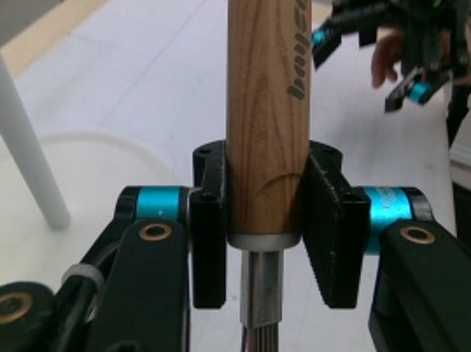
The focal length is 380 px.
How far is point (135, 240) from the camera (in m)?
0.07
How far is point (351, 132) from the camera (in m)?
0.44
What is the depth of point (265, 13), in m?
0.09
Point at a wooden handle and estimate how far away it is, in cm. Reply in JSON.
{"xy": [267, 142], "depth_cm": 9.2}
